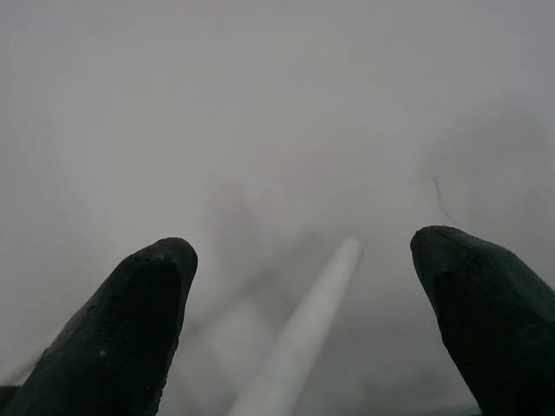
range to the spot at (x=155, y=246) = 3.4 in.
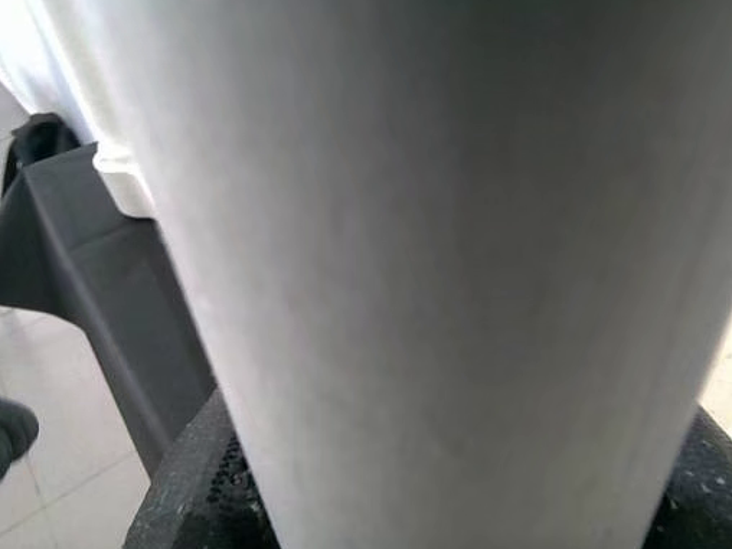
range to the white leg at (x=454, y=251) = 1.8 in.
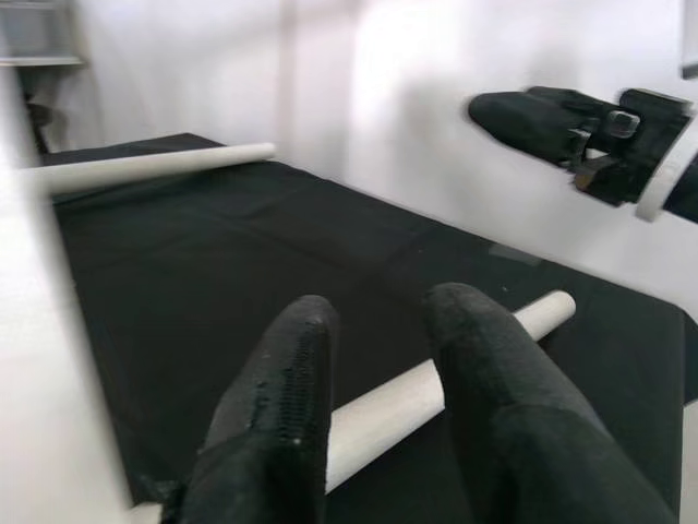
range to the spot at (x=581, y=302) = 17.1 in.
